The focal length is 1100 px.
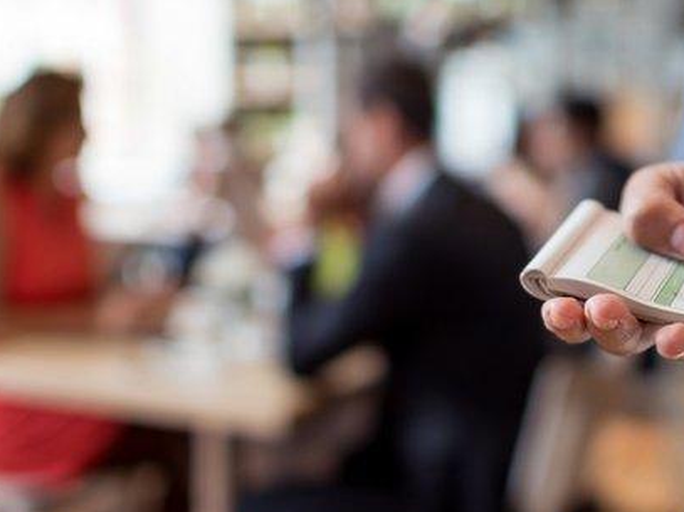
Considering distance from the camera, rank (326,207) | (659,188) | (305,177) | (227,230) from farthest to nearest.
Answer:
1. (305,177)
2. (227,230)
3. (326,207)
4. (659,188)

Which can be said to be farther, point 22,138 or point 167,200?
point 167,200

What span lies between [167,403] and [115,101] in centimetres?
574

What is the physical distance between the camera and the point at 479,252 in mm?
2542

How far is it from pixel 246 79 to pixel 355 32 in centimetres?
104

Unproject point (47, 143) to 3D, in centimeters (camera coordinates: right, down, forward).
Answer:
(-81, -31, 315)

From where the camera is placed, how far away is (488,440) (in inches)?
96.4

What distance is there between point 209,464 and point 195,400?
0.89ft

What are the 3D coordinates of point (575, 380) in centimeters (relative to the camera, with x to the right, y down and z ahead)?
(48, 26, 223)

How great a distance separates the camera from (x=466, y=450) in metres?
2.45

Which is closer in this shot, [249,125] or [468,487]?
[468,487]

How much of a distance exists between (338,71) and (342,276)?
434 cm

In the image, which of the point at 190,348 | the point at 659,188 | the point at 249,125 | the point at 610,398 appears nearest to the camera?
the point at 659,188

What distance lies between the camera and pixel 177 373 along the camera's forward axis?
9.03 ft

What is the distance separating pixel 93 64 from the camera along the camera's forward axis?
7642 millimetres

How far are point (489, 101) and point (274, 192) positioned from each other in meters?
1.74

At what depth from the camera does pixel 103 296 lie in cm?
349

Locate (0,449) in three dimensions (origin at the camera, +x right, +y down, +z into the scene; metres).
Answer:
(-0.86, 0.49, 2.92)

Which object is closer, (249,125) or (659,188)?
(659,188)

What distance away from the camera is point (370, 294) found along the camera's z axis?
2.50 meters

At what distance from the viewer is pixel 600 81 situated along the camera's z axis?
7.16m

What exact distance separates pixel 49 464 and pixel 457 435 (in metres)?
1.11

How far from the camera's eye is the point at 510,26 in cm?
649
